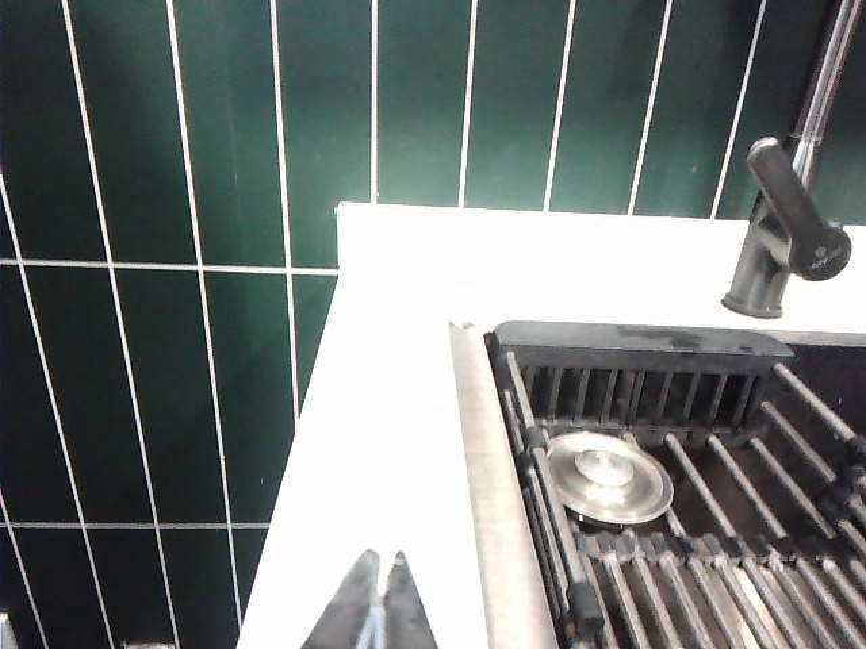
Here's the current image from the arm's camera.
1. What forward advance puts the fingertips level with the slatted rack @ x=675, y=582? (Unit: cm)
16.2 centimeters more.
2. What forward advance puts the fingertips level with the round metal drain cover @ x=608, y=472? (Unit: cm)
23.2 centimeters more.
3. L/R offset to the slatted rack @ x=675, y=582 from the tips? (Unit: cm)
It comes to 13.3 centimeters to the right.
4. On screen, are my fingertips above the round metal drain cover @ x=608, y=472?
No.
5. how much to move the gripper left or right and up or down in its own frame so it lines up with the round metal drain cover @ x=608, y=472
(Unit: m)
To center the round metal drain cover @ x=608, y=472 on the tool axis, the gripper moves 0.110 meters to the right and 0.191 meters down.
